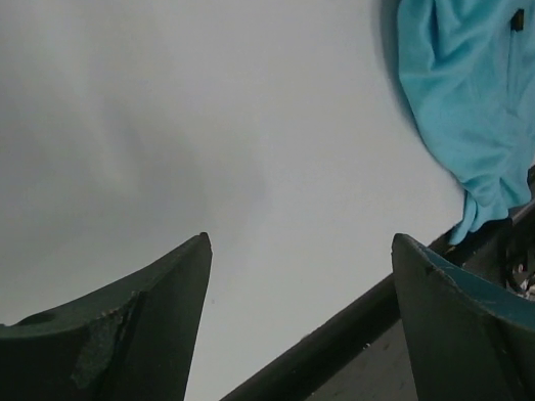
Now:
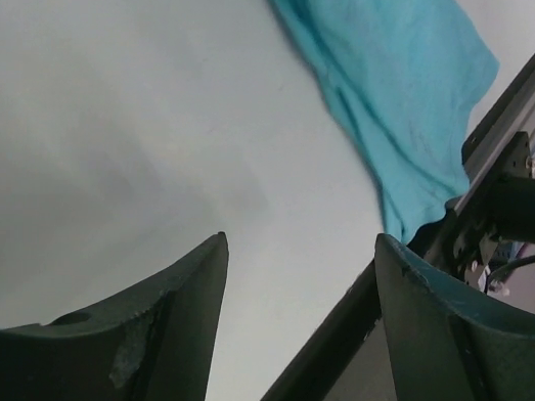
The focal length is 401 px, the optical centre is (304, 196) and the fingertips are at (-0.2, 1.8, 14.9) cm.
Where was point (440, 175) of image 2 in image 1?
[511, 181]
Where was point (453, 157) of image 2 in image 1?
[521, 173]
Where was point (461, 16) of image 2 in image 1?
out of view
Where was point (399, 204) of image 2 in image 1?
[479, 192]
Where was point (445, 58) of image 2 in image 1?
[530, 95]
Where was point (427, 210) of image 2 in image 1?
[495, 207]
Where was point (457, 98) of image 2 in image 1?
[532, 128]
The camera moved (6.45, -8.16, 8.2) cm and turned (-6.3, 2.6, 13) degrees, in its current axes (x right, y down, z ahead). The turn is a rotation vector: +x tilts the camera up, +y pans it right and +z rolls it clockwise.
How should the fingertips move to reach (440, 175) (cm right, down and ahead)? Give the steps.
Same point in image 1: (511, 181)
Lens distortion: small
With the camera's turn undone = (511, 181) rotated by (6.3, -2.6, -13) degrees = (478, 94)
Parallax in y = 94 - 175 = -81 px
Pixels from centre = 94 - 196 = -102 px
Depth = (focal length × move down - pixels from centre × move ahead) / parallax = (401 × (-8.16) - (-102) × 8.2) / (-81) = (-3272.16 - (-836.4)) / (-81) = -2435.76 / (-81) = 30.1 cm
Right of the camera = (x - centre x) × depth / focal length = (440 - 304) × 30.1 / 401 = 10.2 cm
Down from the camera = (y - centre y) × depth / focal length = (175 - 196) × 30.1 / 401 = -1.6 cm
Offset = (right, down, depth) - fingertips = (10.2, -1.6, 30.1) - (-0.2, 1.8, 14.9) = (10.4, -3.4, 15.2) cm
Between the fingers? no
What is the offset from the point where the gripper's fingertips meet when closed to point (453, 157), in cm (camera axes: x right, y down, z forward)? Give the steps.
Same point in image 1: (521, 173)
Lens distortion: small
With the camera's turn undone = (521, 173) rotated by (6.3, -2.6, -13) degrees = (486, 83)
Parallax in y = 83 - 157 = -74 px
Pixels from centre = 83 - 196 = -113 px
Depth = (focal length × move down - pixels from centre × move ahead) / parallax = (401 × (-8.16) - (-113) × 8.2) / (-74) = (-3272.16 - (-926.6)) / (-74) = -2345.56 / (-74) = 31.7 cm
Right of the camera = (x - centre x) × depth / focal length = (453 - 304) × 31.7 / 401 = 11.8 cm
Down from the camera = (y - centre y) × depth / focal length = (157 - 196) × 31.7 / 401 = -3.1 cm
Offset = (right, down, depth) - fingertips = (11.8, -3.1, 31.7) - (-0.2, 1.8, 14.9) = (12.0, -4.9, 16.8) cm
Between the fingers? no
